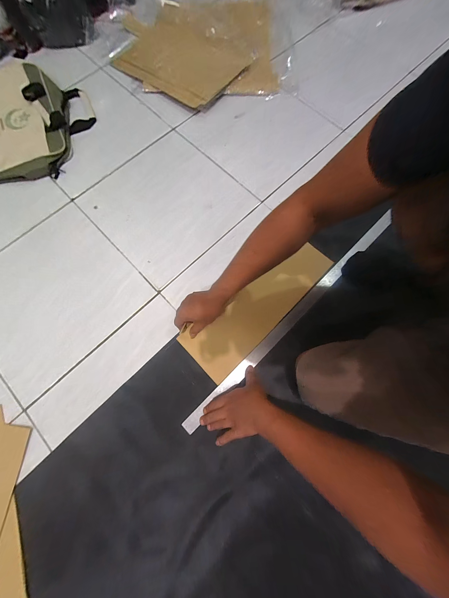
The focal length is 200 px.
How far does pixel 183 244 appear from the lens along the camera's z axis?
0.556m

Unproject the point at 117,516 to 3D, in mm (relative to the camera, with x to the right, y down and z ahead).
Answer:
(-223, 453, 413)

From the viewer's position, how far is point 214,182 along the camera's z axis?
1.964 ft

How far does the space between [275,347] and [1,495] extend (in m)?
0.666

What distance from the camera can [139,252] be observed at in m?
0.547

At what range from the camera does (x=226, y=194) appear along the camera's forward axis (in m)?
0.597

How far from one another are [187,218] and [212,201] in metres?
0.093

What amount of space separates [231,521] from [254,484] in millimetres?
80

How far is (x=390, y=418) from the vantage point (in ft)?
1.029

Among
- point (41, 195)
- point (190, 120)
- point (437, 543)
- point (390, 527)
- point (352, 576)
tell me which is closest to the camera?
point (437, 543)

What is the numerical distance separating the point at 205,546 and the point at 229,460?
0.152 metres

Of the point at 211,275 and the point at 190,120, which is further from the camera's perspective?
the point at 190,120

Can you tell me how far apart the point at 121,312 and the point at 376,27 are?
165.3 cm

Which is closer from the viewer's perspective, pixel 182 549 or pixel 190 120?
pixel 182 549

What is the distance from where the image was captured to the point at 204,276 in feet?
1.726

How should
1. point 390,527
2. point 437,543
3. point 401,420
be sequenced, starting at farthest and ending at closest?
point 401,420 > point 390,527 > point 437,543

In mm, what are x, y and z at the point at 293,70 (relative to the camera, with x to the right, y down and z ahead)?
(258, -848, 736)

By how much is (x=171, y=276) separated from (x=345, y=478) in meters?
0.488

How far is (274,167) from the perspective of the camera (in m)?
0.625

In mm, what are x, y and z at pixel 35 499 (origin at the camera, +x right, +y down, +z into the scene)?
(-392, 415, 410)

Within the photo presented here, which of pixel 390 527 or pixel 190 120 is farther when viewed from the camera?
pixel 190 120

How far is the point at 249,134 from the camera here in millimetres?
651

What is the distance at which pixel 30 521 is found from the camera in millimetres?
404
